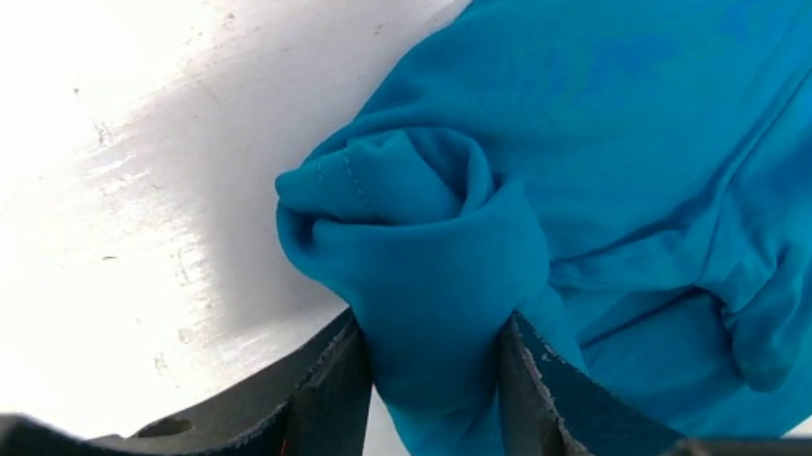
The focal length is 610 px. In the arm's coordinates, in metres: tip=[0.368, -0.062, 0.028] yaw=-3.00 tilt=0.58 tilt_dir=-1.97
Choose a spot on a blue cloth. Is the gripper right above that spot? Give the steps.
Blue cloth: pixel (674, 145)
Where the gripper would land: (435, 319)
Offset right in the picture ≈ 0.073 m
Offset up in the picture ≈ 0.036 m
Picture right, in the arm's axes = (cos(yaw), sin(yaw)) = (cos(-3.00), sin(-3.00)) = (-0.990, -0.141)
Picture up, in the arm's axes = (-sin(yaw), cos(yaw)) = (0.141, -0.990)
Move = offset right · picture right + offset up · picture up = 0.073 · (-0.990, -0.141) + 0.036 · (0.141, -0.990) = (-0.067, -0.046) m
New position = tip + move = (0.368, -0.062) + (-0.067, -0.046) = (0.301, -0.108) m
Length of the move = √((-0.067)² + (-0.046)²) = 0.081 m
Lined up (within 0.02 m)? 0.081 ≥ 0.02, so no
